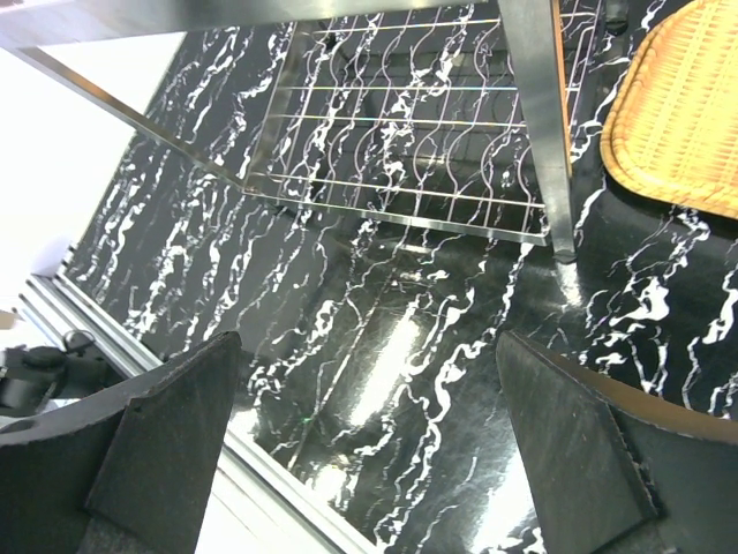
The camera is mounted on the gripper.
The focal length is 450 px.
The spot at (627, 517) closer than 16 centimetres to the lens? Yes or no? Yes.
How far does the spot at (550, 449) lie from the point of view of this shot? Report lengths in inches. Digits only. 4.2
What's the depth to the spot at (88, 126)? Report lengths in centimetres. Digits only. 82.0
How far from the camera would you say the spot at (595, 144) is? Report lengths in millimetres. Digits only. 462
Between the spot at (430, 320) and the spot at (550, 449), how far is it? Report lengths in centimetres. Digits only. 39.2
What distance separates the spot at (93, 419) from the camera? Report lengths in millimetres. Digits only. 77
